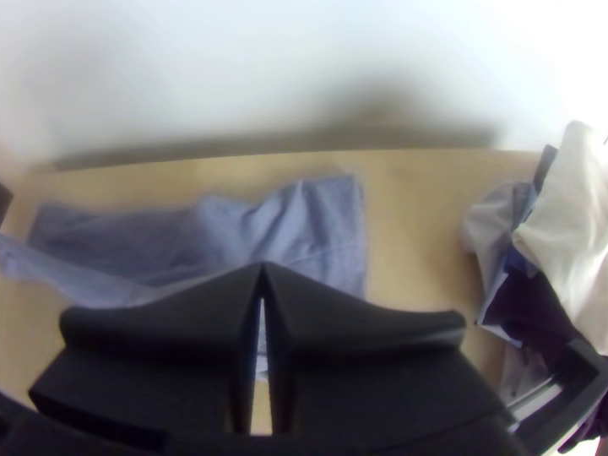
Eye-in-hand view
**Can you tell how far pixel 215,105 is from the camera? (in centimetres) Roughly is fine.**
Approximately 46 cm.

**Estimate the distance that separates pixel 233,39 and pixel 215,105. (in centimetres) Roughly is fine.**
Somewhere around 14 cm.

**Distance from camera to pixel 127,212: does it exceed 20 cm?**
Yes.

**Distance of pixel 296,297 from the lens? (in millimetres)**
Looks like 64 mm.

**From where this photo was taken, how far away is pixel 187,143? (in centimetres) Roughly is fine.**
That's 55 cm.

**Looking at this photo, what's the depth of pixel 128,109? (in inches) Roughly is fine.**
Its depth is about 18 in.

